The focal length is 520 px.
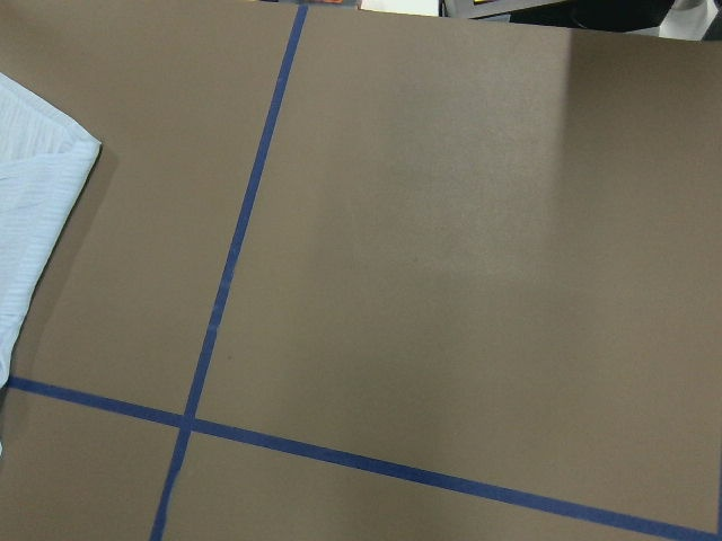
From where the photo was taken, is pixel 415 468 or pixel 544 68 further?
pixel 544 68

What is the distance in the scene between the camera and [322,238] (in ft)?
1.463

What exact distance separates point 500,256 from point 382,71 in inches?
7.99

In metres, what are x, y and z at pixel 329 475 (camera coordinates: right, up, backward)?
(-0.025, -0.157, -0.397)

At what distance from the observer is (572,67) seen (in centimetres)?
45.9

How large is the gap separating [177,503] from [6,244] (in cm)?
28.2

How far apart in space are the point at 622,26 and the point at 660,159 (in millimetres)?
209

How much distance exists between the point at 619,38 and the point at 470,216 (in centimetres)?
21.3

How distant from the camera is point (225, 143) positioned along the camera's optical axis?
1.573 ft

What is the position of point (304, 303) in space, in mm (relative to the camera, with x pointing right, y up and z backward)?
(-48, -29, -433)

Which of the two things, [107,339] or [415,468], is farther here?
[107,339]

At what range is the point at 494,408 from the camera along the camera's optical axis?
396 millimetres

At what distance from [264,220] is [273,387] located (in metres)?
0.143

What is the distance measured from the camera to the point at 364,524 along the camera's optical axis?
1.265ft

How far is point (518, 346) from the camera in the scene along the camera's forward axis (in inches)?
15.95

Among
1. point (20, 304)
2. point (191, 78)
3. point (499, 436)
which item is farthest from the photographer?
point (191, 78)

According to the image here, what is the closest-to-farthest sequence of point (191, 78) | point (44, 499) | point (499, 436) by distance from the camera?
point (499, 436), point (44, 499), point (191, 78)

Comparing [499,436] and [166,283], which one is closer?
[499,436]

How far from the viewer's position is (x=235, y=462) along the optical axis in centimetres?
40.7

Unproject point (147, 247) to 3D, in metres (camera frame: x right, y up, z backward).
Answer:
(-0.191, 0.019, -0.462)

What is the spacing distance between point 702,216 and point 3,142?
63.3 cm

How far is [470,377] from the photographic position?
0.403m

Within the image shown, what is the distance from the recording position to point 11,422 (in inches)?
17.14
